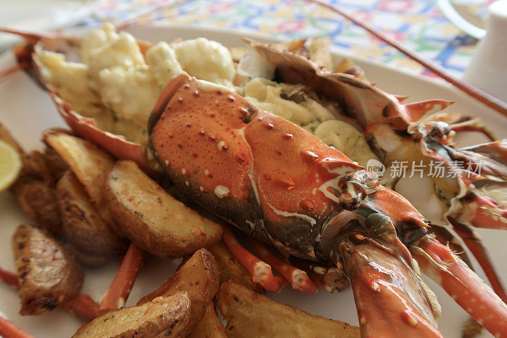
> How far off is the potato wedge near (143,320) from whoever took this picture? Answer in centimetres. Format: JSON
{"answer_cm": 22.8}
